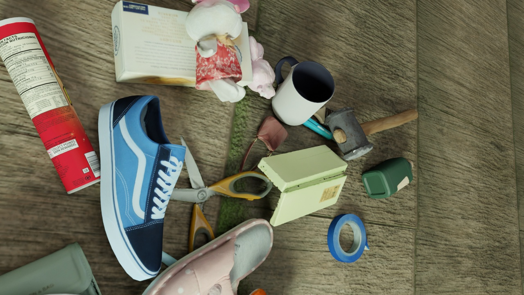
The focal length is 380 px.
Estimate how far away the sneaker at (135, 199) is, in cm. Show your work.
Opposite edges: (139, 95), (144, 280)
True size across the line of sight ≈ 23.8 cm
Size in the image = √((144 − 139)² + (280 − 95)²) = 185 px
Distance from the camera = focal length × true size ÷ size in the image = 380 × 23.8 ÷ 185 = 48.9 cm
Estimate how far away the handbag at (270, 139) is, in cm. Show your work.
Opposite edges: (279, 122), (239, 172)
True size across the line of sight ≈ 11.2 cm
Size in the image = √((279 − 239)² + (172 − 122)²) = 64 px
Distance from the camera = focal length × true size ÷ size in the image = 380 × 11.2 ÷ 64 = 66.5 cm
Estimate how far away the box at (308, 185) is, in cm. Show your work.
Opposite edges: (270, 180), (347, 163)
True size across the line of sight ≈ 13.9 cm
Size in the image = √((347 − 270)² + (180 − 163)²) = 79 px
Distance from the camera = focal length × true size ÷ size in the image = 380 × 13.9 ÷ 79 = 66.9 cm
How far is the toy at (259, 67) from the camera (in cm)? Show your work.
Opposite edges: (250, 36), (269, 99)
True size across the line of sight ≈ 11.5 cm
Size in the image = √((269 − 250)² + (99 − 36)²) = 66 px
Distance from the camera = focal length × true size ÷ size in the image = 380 × 11.5 ÷ 66 = 66.2 cm
